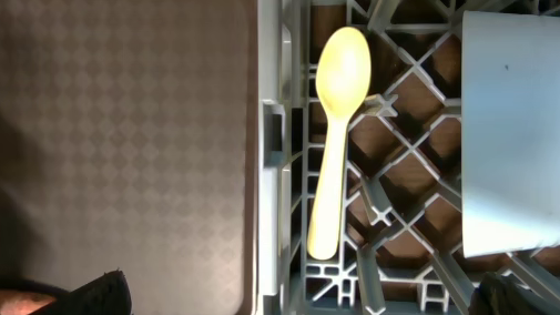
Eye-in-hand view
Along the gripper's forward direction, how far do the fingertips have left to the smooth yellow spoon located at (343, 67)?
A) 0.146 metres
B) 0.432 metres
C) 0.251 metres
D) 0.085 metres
A) 0.146 metres
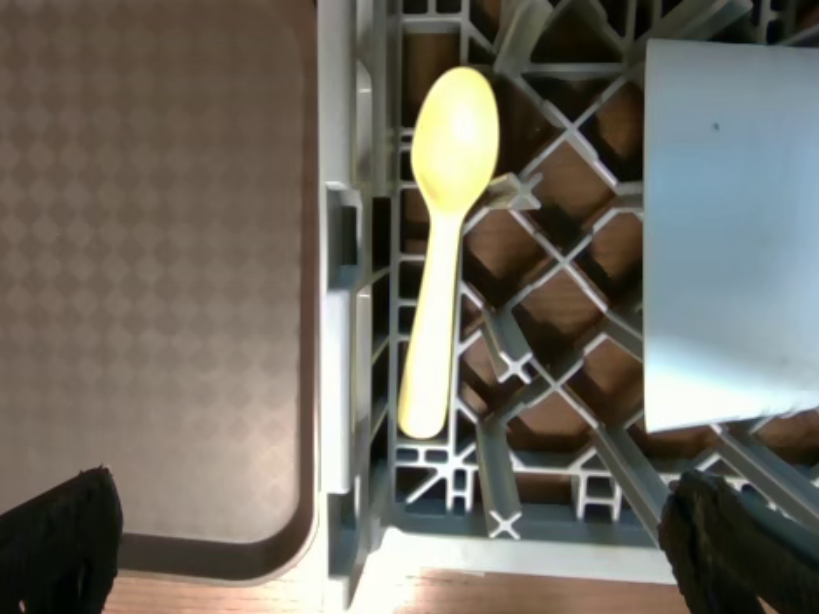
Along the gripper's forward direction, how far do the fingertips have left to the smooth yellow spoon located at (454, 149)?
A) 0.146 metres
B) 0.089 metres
A) 0.146 metres
